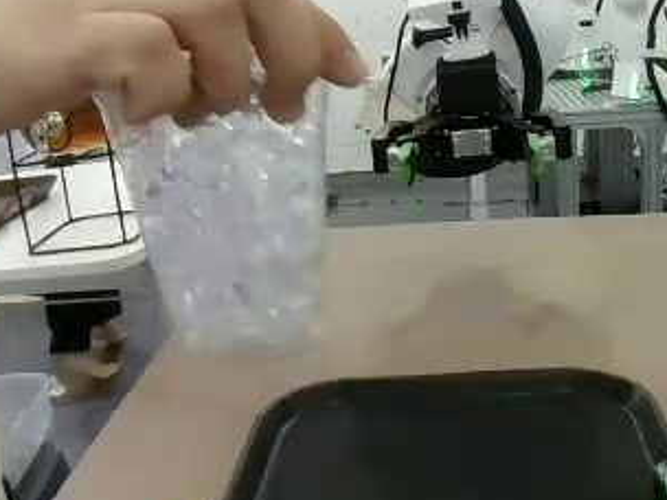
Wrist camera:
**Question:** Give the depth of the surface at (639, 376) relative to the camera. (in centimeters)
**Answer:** The camera is 54 cm from the surface at (639, 376).

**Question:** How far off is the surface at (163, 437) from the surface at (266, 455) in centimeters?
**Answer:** They're about 9 cm apart.

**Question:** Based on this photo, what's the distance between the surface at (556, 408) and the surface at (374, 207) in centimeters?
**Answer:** Roughly 362 cm in a straight line.

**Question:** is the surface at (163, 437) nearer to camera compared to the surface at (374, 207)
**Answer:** yep

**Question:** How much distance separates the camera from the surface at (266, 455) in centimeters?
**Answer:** It's 50 cm away.

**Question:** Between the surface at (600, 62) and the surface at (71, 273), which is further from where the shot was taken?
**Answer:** The surface at (600, 62), I'd say.

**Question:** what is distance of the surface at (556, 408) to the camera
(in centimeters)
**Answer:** Somewhere near 51 cm.

